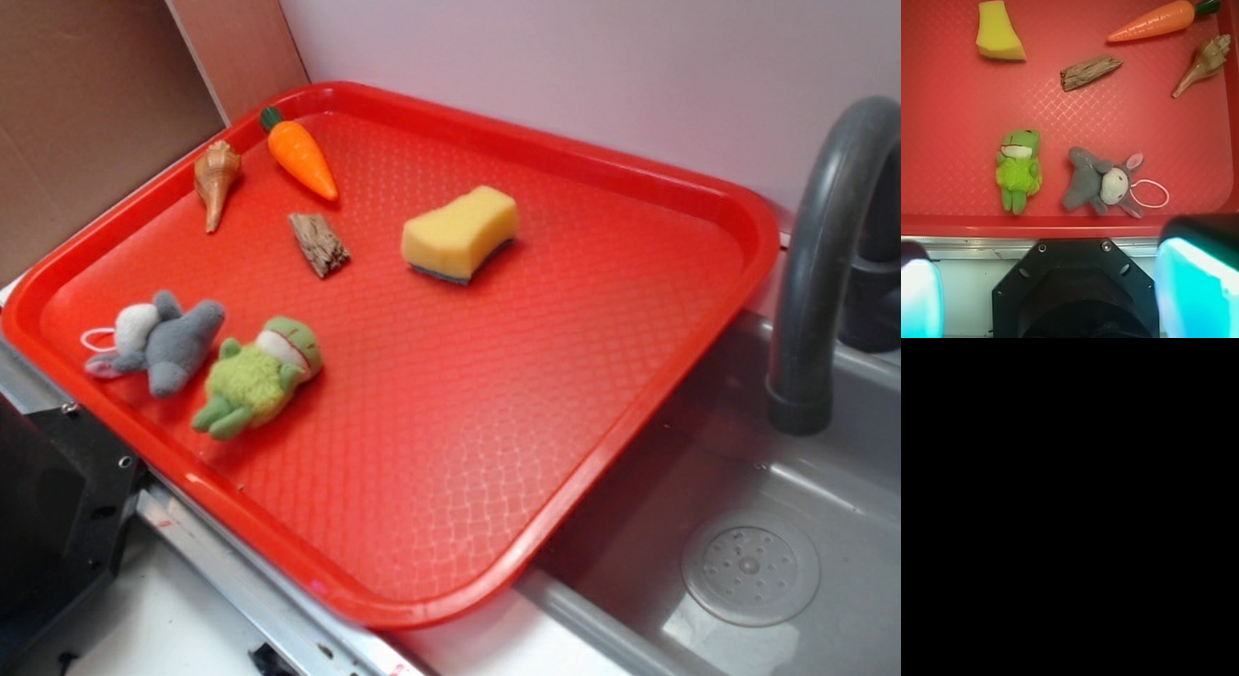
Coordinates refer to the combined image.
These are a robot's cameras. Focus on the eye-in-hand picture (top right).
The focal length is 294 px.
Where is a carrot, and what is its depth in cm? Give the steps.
Location: (1155, 20)
Edge pixels: (1159, 7), (1168, 33)
Apparent size = √((1168 − 1159)² + (33 − 7)²) = 28 px
True size ≈ 2.8 cm
Depth = focal length × true size ÷ apparent size = 294 × 2.8 ÷ 28 = 29.4 cm
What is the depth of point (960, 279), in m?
0.282
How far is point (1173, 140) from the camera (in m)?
0.296
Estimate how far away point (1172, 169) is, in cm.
29.2
